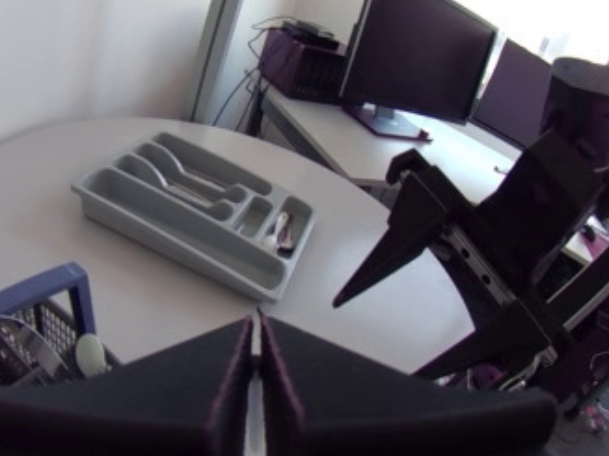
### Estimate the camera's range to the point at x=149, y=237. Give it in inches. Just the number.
23

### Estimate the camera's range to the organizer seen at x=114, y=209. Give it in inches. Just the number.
22

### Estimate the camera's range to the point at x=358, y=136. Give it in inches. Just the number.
53

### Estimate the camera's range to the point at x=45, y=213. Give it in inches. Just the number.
23

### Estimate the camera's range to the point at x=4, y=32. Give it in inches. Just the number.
22

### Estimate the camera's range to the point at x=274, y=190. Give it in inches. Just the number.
31

